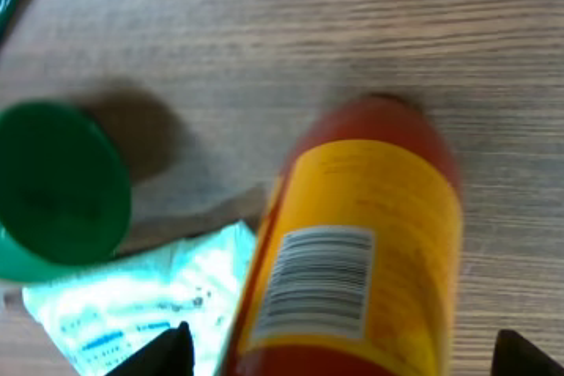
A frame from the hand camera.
Input: If the green lid were dragged vertically to the bottom of the photo, would the bottom-left quarter contain it?
Output: Yes
Input: If the camera were level and pointing due south, would the green lid be toward the west or east?
Output: East
Input: If depth keying removed only the more distant of the green lid and the barcode, would the barcode stay in the picture?
Output: Yes
